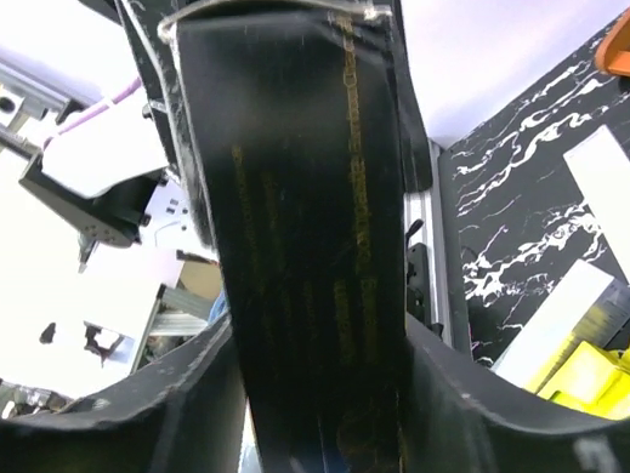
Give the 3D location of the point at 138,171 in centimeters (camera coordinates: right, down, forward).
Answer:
(-14.2, -5.2, 38.8)

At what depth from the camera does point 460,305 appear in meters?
0.533

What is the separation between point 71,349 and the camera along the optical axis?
234.7 cm

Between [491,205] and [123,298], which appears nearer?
[491,205]

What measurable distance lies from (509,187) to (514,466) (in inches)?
21.57

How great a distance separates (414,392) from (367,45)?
0.070 m

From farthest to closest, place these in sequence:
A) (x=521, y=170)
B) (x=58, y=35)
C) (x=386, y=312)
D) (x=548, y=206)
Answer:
(x=58, y=35) → (x=521, y=170) → (x=548, y=206) → (x=386, y=312)

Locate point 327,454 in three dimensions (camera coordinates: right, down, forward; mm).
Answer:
(3, 52, 111)

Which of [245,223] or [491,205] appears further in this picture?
[491,205]

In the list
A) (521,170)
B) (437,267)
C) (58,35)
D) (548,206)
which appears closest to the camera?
(548,206)

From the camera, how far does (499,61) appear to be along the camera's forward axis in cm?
65.6

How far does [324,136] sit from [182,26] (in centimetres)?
3.0

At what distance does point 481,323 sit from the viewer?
19.53 inches

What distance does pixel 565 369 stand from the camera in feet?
1.174

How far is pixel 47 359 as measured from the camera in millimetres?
2312

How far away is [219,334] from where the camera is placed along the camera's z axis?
11.5cm

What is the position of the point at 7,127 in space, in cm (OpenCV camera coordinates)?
(-47.8, -16.9, 74.6)

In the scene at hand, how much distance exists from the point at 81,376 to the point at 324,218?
8.630 feet

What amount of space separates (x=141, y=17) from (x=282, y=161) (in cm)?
6.6

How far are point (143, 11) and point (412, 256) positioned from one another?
551 mm

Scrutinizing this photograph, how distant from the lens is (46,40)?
706 millimetres

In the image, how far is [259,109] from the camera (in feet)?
0.280

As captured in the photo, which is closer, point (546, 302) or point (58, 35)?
point (546, 302)
